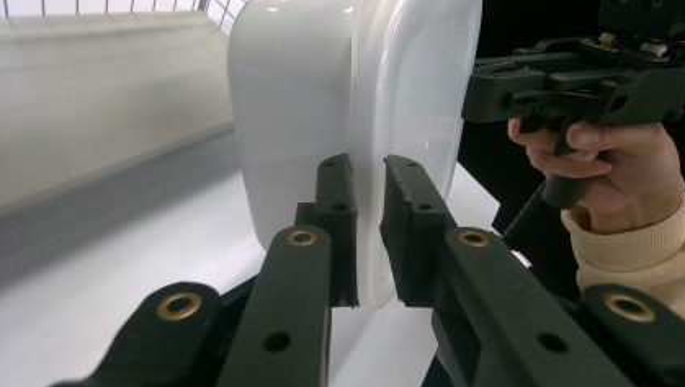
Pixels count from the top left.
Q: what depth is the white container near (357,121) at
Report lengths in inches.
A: 4.7 in
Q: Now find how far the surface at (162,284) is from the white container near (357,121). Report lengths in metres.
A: 0.200 m
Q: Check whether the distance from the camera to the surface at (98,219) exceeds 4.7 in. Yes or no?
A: Yes
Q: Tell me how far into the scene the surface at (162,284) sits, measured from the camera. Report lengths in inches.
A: 9.6 in
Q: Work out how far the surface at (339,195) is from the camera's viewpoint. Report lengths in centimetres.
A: 9.2 cm
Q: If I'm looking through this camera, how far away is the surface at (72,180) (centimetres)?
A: 23.8 cm
